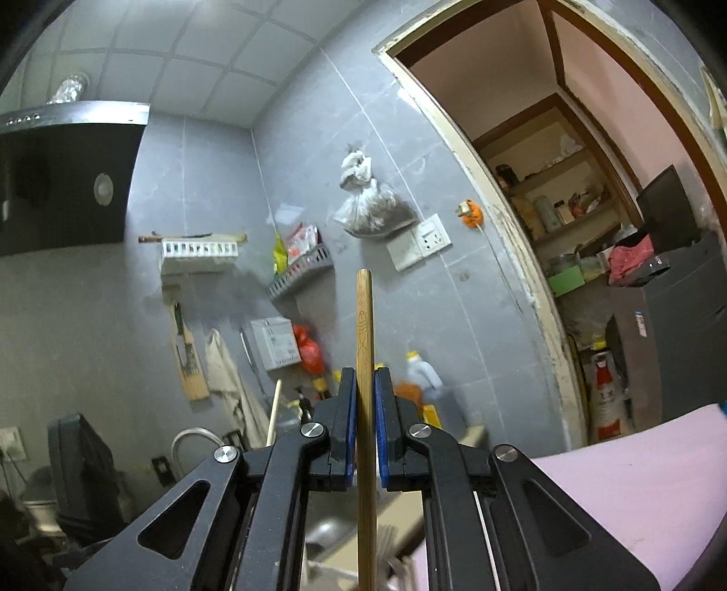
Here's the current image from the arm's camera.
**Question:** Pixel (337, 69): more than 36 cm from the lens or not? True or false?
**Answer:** True

